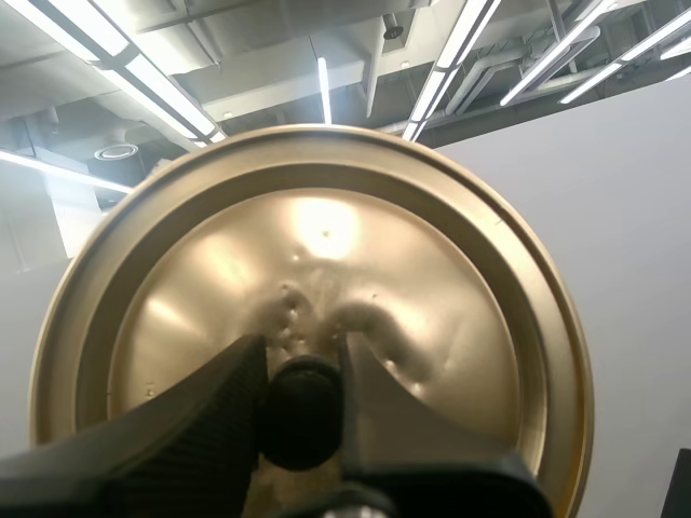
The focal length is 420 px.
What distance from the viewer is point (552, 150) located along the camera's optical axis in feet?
1.69

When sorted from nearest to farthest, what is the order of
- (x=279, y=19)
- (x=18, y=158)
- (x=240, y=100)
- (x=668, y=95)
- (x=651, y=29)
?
(x=668, y=95) → (x=279, y=19) → (x=18, y=158) → (x=240, y=100) → (x=651, y=29)

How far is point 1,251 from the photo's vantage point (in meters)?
3.11

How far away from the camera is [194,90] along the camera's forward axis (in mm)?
3379

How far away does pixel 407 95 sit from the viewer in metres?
4.69

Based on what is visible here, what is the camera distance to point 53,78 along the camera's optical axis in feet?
7.44

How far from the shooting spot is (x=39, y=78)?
7.341ft

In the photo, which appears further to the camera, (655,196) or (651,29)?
(651,29)

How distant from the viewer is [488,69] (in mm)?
4338

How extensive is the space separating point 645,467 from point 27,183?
399.5 centimetres

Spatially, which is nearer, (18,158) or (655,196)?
(655,196)

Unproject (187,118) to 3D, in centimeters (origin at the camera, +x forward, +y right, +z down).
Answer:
(290.5, -115.3, -97.3)

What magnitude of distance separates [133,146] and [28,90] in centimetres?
139.2

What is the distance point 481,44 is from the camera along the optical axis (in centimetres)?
413.2

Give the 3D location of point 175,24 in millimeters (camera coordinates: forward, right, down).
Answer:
(2030, -868, -1142)

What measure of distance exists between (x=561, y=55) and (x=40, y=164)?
182.52 inches

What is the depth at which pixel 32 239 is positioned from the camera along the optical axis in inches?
125.37

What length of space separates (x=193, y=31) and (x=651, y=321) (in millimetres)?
2394

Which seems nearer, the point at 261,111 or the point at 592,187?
the point at 592,187

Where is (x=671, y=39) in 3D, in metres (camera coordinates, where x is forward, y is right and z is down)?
(4.373, 3.335, -2.296)

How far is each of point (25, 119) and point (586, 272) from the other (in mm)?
3661

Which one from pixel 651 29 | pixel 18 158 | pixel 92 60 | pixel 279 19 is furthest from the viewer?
pixel 651 29

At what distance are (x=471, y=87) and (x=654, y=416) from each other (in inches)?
183.72
